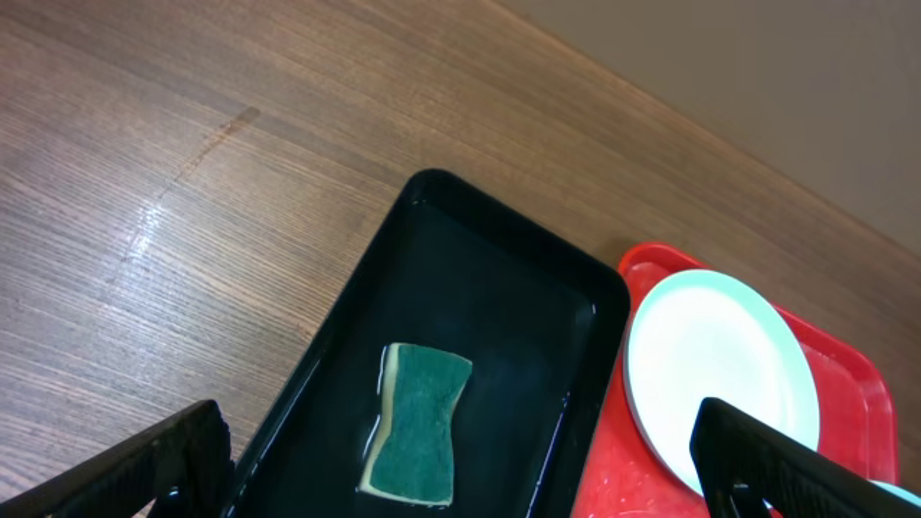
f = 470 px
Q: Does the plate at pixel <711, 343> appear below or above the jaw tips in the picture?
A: Above
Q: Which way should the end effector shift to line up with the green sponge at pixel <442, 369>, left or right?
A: Left
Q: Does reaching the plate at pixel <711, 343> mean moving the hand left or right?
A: Right
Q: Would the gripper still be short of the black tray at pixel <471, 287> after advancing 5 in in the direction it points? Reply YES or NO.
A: YES
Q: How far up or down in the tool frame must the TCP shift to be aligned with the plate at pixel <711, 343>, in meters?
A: 0.168 m down
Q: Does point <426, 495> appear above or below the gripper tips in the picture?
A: Below
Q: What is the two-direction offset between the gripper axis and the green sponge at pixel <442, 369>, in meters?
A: 0.011 m left and 0.120 m down
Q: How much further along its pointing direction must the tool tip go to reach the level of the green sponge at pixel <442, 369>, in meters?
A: About 0.165 m
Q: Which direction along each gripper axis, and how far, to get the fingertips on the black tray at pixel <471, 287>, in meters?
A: 0.008 m right, 0.100 m down and 0.235 m forward
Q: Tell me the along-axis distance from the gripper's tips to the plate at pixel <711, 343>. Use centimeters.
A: About 25.7 cm
